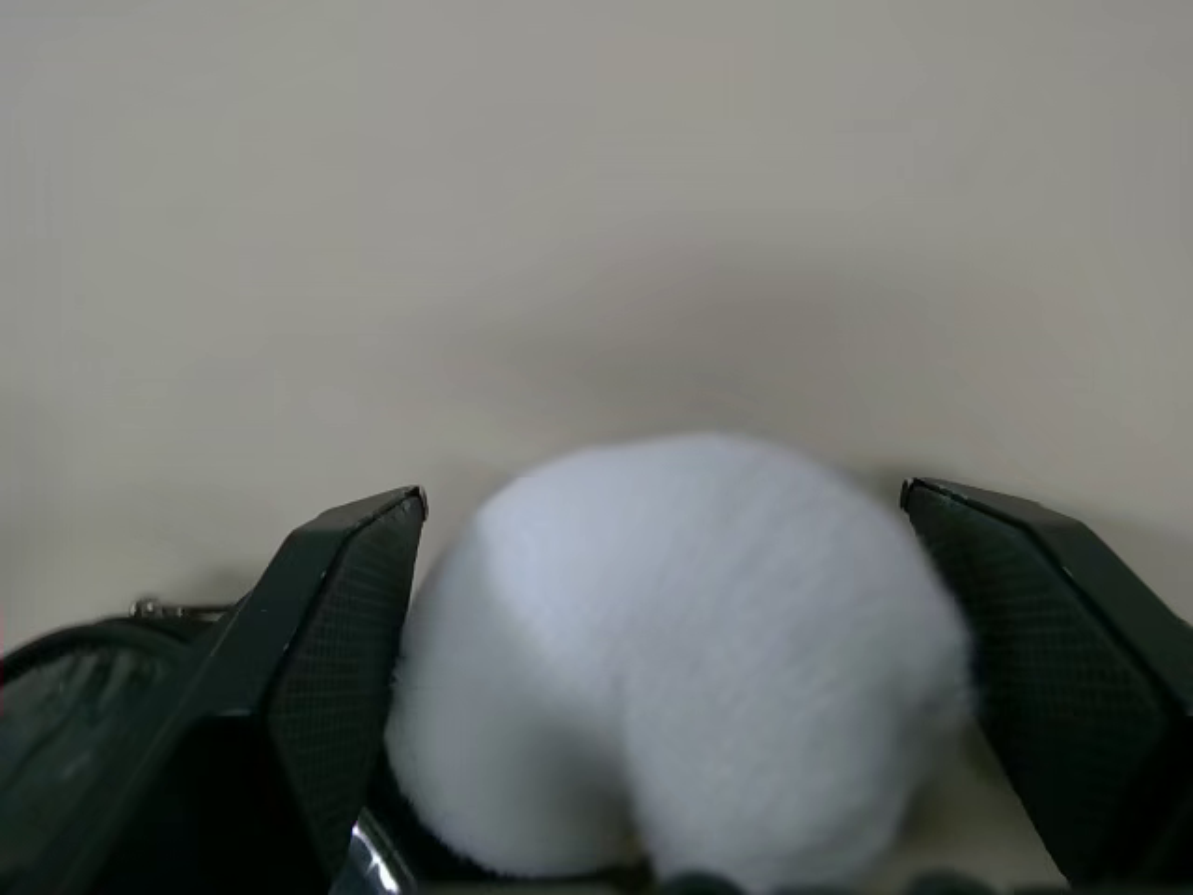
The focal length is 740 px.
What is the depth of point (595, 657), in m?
0.07
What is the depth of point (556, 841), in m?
0.07
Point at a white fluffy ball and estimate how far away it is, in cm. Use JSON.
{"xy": [679, 653], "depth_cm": 6.9}
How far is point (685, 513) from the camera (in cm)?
7.5
